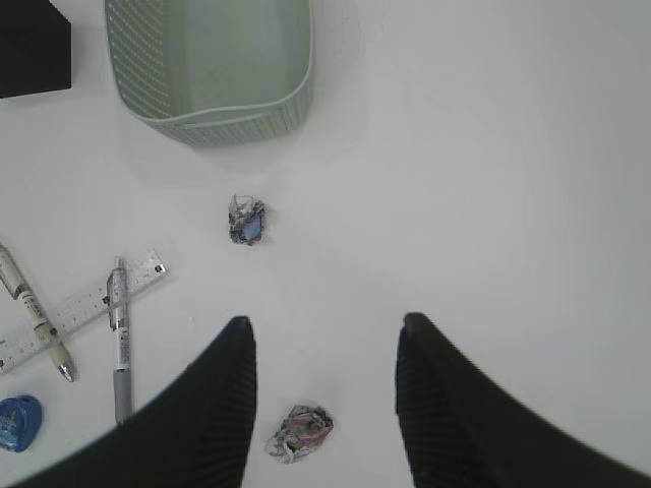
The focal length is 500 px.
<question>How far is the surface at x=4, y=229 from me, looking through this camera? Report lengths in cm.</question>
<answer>45.5</answer>
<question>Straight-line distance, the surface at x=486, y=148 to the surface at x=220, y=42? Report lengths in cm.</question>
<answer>26.6</answer>
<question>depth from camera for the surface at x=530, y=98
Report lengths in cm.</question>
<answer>44.1</answer>
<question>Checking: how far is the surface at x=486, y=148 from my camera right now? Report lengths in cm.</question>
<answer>43.5</answer>
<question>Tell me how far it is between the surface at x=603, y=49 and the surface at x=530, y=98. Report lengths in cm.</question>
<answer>7.9</answer>
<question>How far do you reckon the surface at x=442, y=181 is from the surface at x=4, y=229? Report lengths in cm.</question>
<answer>39.5</answer>
